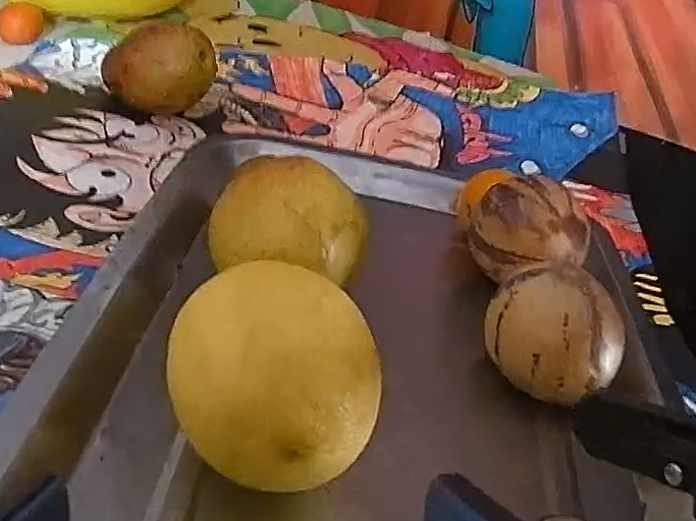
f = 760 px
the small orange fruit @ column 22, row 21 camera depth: 48 centimeters
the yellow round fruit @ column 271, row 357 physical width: 5 centimeters
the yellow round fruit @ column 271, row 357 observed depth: 17 centimeters
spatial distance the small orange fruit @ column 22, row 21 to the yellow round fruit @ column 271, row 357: 40 centimeters
